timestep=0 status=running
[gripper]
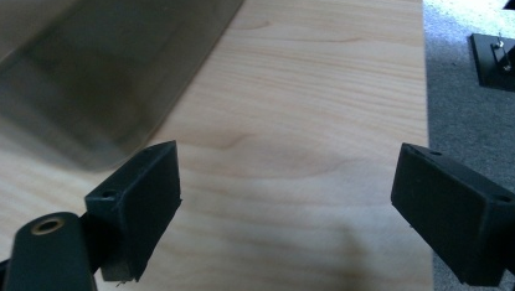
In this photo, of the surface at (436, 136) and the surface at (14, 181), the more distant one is the surface at (436, 136).
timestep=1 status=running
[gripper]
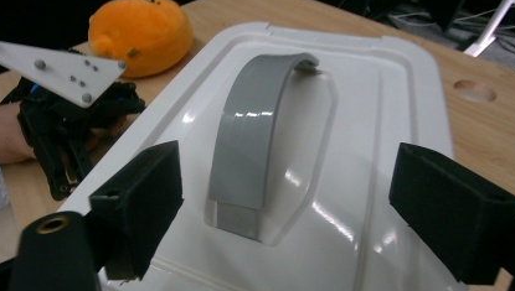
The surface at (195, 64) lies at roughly 0.199 m from the camera.
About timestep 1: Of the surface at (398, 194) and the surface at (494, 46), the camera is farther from the surface at (494, 46).
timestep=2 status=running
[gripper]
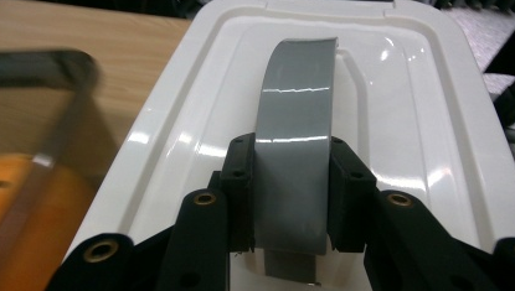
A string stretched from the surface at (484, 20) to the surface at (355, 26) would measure 2.154 m.
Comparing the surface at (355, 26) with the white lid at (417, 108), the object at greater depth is the surface at (355, 26).
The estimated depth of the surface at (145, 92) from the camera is 0.349 m.
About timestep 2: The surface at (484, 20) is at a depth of 1.720 m.
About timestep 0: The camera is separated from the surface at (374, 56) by 0.174 m.
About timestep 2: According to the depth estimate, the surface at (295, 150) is 0.091 m from the camera.
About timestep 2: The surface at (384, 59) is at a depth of 0.208 m.
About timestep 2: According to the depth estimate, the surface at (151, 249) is 0.064 m from the camera.
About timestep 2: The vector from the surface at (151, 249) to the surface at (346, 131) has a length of 0.145 m.
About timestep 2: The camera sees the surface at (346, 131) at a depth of 0.177 m.
